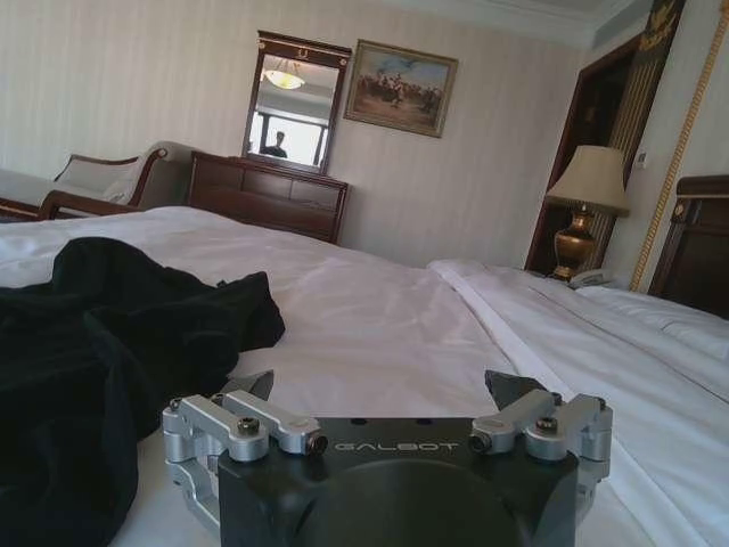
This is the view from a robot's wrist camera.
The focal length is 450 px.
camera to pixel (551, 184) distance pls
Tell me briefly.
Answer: That's 3.52 meters.
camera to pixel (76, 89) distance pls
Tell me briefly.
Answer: About 3.63 meters.
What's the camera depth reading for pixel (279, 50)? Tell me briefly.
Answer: Pixel (279, 50) sits about 3.48 meters away.
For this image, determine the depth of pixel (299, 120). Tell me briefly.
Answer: The camera is 3.59 meters from pixel (299, 120).
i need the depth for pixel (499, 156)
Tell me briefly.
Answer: Its depth is about 3.60 meters.
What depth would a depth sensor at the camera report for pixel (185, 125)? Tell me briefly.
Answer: It's roughly 3.66 meters from the lens.
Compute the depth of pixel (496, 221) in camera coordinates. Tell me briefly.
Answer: It's about 3.69 meters away.
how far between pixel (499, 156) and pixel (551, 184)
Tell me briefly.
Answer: That's roughly 0.46 meters.
